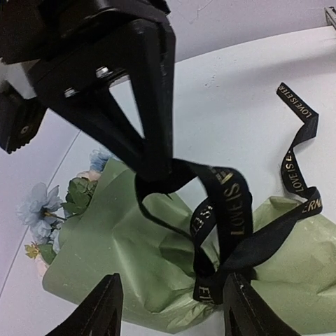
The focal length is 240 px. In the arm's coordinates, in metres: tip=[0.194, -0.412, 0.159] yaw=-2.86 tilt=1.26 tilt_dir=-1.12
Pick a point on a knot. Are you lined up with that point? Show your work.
Knot: pixel (219, 272)
Going straight down, the gripper lands at: (250, 315)
Gap right in the picture ≈ -0.001 m
Gap up in the picture ≈ 0.024 m
Picture right, in the arm's axes = (cos(yaw), sin(yaw)) = (cos(-2.86), sin(-2.86)) = (-0.961, -0.278)
Picture up, in the arm's axes = (-sin(yaw), cos(yaw)) = (0.278, -0.961)
Move = gap right × picture right + gap up × picture up = -0.001 × (-0.961, -0.278) + 0.024 × (0.278, -0.961) = (0.008, -0.023) m
Goal = tip + move = (0.194, -0.412) + (0.008, -0.023) = (0.202, -0.435) m
Distance to move = √(0.008² + (-0.023)²) = 0.024 m
Lined up (within 0.02 m)? 0.024 ≥ 0.02, so no
